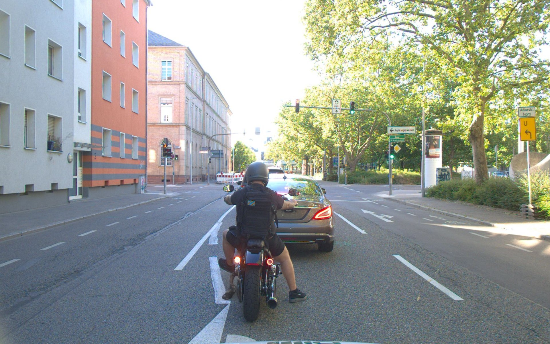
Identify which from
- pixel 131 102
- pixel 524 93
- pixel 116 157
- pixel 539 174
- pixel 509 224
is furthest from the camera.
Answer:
pixel 131 102

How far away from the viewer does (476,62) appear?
17.8 m

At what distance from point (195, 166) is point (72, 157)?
35.7 m

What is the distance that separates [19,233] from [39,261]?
3.98 m

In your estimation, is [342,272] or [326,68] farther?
[326,68]

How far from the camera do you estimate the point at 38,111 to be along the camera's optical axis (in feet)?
54.8

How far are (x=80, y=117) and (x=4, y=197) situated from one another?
277 inches

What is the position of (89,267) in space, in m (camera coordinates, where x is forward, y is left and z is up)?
(7.57, 3.12, -1.54)

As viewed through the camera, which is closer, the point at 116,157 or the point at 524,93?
the point at 524,93

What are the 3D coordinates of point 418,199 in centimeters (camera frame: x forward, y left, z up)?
(2449, -736, -155)

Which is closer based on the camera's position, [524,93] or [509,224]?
[509,224]

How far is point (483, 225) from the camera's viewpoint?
46.1 ft

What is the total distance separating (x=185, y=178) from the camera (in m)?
48.1

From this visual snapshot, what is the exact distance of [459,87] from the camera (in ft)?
67.4

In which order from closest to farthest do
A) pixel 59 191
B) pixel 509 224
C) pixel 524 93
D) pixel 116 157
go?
pixel 509 224 → pixel 59 191 → pixel 524 93 → pixel 116 157

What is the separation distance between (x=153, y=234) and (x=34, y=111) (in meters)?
8.28

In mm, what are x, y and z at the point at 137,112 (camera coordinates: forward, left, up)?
(29464, 9044, 3439)

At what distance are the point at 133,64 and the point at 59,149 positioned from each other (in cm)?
1123

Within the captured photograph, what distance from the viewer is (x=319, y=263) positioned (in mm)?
7745

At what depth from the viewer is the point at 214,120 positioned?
70791 mm

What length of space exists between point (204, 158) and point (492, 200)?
4582 cm

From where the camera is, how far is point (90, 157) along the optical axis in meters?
21.9

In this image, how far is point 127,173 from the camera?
2695 centimetres
